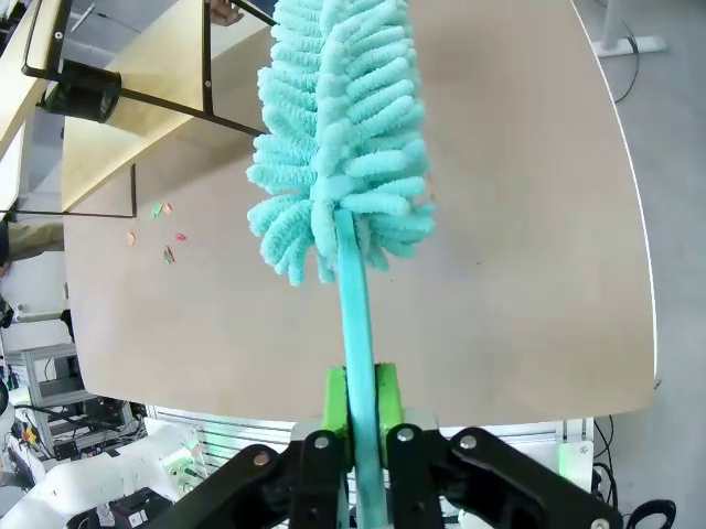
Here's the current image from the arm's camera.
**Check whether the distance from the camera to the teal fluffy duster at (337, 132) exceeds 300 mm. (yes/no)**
no

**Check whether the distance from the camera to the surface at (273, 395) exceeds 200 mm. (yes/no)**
yes

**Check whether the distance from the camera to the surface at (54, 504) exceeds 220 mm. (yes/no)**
yes

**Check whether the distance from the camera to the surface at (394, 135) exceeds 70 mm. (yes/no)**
yes

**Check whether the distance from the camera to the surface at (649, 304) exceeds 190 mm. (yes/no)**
yes

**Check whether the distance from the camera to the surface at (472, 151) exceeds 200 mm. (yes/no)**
yes

